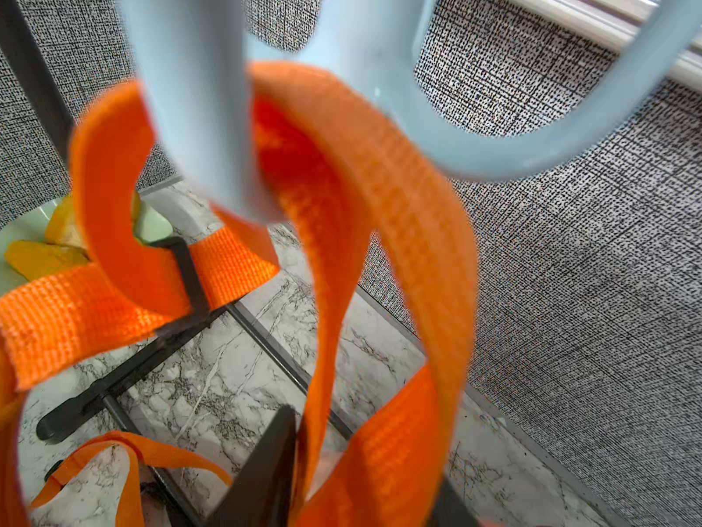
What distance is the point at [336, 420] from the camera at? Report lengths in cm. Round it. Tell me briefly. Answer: Relative to the camera, the point at [336, 420] sits at a depth of 45 centimetres.
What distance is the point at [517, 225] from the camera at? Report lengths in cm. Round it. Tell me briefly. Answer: Relative to the camera, the point at [517, 225] sits at a depth of 38 centimetres.
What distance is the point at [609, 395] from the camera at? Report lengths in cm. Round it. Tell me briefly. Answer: Relative to the camera, the point at [609, 395] sits at a depth of 42 centimetres.
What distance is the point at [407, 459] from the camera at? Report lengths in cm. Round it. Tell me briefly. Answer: Relative to the camera, the point at [407, 459] sits at a depth of 7 centimetres.
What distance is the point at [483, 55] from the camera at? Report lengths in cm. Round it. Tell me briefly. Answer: Relative to the camera, the point at [483, 55] sits at a depth of 31 centimetres.
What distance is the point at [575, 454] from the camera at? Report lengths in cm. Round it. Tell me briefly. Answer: Relative to the camera, the point at [575, 454] sits at a depth of 50 centimetres.
